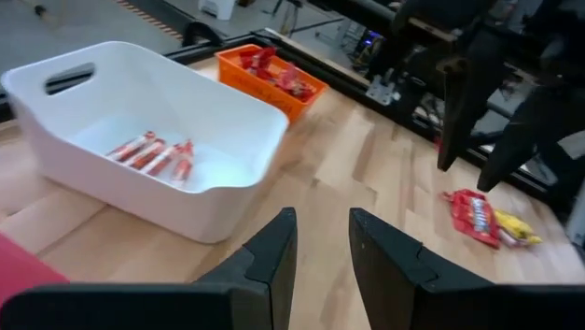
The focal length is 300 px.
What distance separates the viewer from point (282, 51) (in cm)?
67.6

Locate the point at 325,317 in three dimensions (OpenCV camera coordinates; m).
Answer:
(0.027, 0.128, 0.252)

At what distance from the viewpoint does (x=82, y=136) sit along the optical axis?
0.29 meters

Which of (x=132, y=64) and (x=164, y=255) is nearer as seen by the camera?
(x=164, y=255)

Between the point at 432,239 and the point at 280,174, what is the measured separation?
21.3 centimetres

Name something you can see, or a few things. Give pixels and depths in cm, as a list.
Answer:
- white bin [136, 136]: 32.0 cm

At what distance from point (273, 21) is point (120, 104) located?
4.19m

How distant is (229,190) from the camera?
0.713ft

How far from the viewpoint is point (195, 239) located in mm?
258

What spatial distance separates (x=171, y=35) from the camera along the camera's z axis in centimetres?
270.5

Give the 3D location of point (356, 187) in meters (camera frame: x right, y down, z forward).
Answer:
(0.088, 0.031, 0.412)

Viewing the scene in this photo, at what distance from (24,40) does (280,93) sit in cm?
227.1

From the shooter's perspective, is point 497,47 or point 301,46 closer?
point 497,47

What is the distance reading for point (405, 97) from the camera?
635 mm

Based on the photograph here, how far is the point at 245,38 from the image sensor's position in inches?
25.50

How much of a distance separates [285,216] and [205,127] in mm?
268

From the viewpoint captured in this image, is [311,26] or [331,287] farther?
[311,26]

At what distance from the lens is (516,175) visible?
0.62m
